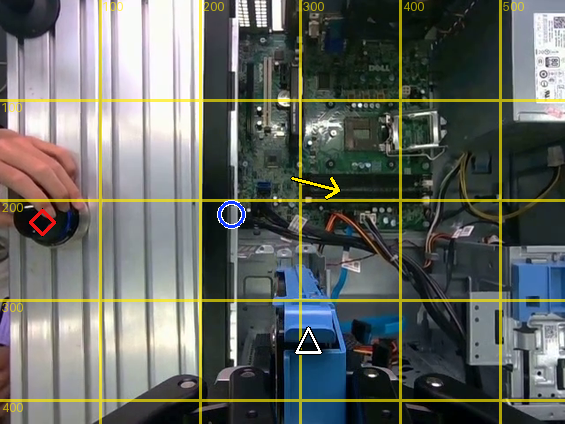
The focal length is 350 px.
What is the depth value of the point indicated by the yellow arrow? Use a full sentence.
Looking through the camera, the point indicated by the yellow arrow is about 42.3 cm away.
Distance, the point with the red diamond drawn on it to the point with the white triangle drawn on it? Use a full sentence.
Going straight from the point with the red diamond drawn on it to the point with the white triangle drawn on it covers 38.4 cm.
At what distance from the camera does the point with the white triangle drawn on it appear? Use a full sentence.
Along the camera's viewing axis, the point with the white triangle drawn on it is 12.1 cm out.
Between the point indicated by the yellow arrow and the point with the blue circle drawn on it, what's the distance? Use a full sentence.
Straight-line distance, the point indicated by the yellow arrow to the point with the blue circle drawn on it: 18.4 cm.
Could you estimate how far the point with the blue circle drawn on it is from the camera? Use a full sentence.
The z-distance from the camera to the point with the blue circle drawn on it is 27.8 cm.
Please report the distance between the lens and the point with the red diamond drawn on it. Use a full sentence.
The distance between the lens and the point with the red diamond drawn on it is 38.7 cm.
